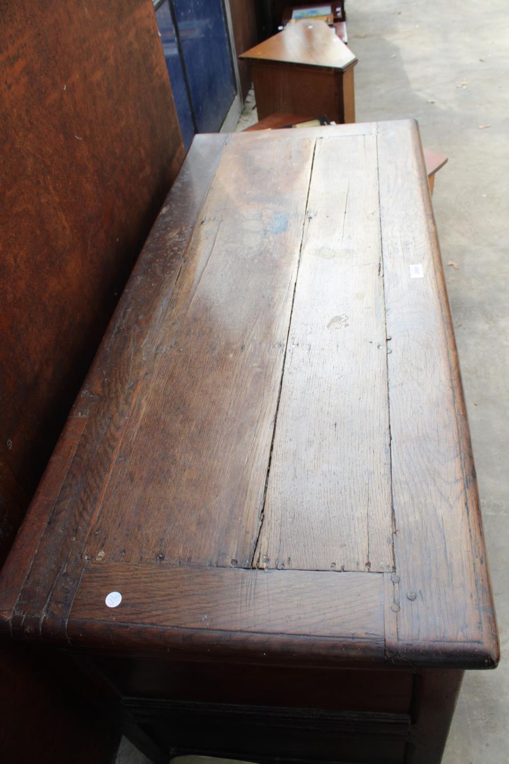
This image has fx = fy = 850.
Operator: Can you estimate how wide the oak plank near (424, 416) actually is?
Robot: 10.5 cm
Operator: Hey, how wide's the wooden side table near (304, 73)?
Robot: 38.3 cm
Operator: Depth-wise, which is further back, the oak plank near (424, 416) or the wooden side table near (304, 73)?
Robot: The wooden side table
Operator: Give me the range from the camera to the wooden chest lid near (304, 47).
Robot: 283.2 cm
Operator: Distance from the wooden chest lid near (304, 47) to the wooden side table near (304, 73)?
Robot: 15.8 cm
